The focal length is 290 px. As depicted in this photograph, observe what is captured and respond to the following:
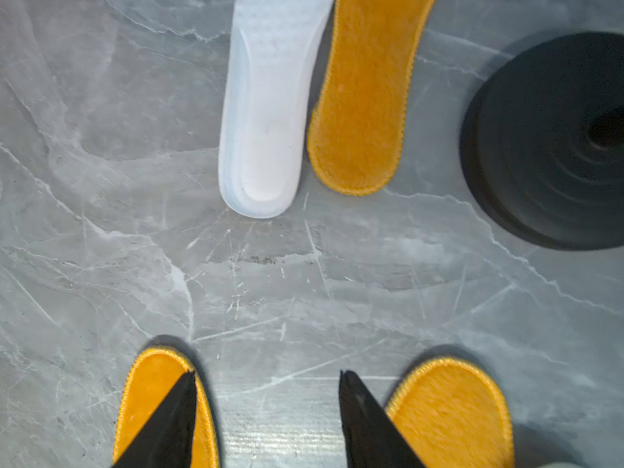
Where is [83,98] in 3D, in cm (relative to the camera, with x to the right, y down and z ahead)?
(-18.7, -10.3, 20.7)

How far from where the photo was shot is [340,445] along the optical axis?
0.20 metres

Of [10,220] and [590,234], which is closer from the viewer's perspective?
[590,234]

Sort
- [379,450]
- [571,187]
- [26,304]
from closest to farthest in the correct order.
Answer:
[379,450], [571,187], [26,304]

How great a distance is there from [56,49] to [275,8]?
0.619 feet

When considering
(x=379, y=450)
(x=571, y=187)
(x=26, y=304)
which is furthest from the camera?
(x=26, y=304)

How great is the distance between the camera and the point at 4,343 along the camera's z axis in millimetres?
202

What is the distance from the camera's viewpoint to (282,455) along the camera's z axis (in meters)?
0.20

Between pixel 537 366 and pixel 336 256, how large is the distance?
0.13m

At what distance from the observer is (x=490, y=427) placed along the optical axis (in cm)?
19.0

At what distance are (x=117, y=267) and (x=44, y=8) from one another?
220 millimetres

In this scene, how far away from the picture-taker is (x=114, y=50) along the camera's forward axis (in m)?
0.21

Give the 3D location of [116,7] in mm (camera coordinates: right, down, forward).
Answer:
(-159, -173, 208)

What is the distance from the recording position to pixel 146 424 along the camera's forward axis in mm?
68

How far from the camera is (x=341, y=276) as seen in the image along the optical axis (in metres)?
0.20

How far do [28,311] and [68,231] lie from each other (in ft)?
0.23

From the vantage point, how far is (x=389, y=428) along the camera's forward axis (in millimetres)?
75

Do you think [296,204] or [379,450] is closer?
[379,450]

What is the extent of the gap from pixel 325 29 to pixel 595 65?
15.5 cm

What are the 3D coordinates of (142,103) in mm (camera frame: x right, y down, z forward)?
(-133, -96, 206)

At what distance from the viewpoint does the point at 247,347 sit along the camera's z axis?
0.656 feet

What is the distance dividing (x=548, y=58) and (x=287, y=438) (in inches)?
10.62

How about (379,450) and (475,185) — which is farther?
(475,185)
